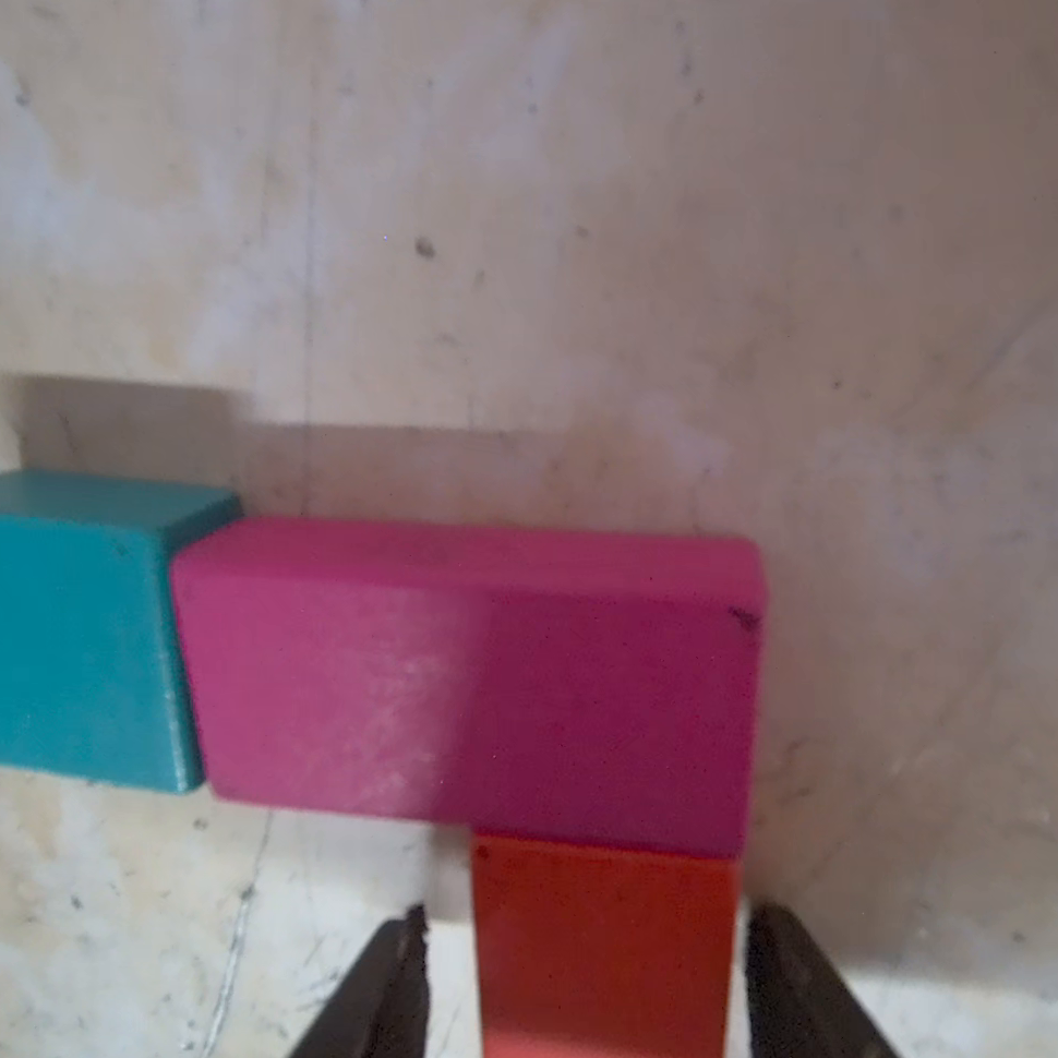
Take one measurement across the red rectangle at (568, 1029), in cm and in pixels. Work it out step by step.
Real size ~ 2.9 cm
Edges: (482, 1029), (724, 1029)
Apparent size = 724 - 482 = 242 px
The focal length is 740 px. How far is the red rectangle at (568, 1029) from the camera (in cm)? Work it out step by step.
Depth = focal length * real size / apparent size = 740 * 2.9 / 242 = 8.9 cm
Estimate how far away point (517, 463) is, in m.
0.083
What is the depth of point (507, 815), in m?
0.080
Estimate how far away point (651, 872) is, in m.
0.079
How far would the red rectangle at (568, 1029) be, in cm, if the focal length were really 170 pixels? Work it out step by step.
Depth = focal length * real size / apparent size = 170 * 2.9 / 242 = 2.0 cm
